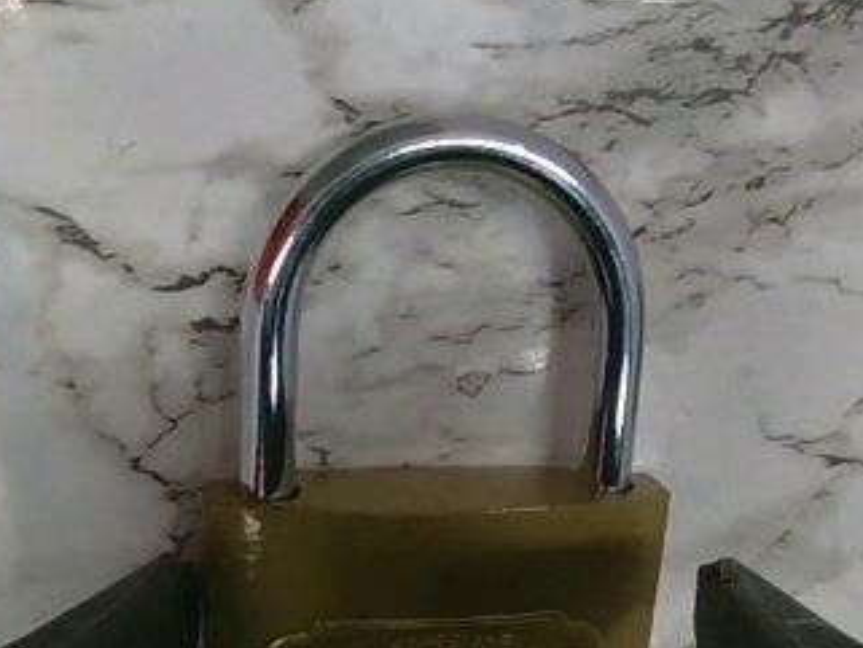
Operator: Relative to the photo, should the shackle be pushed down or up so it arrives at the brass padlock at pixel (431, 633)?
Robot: down
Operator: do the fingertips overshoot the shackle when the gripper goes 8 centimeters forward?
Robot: yes
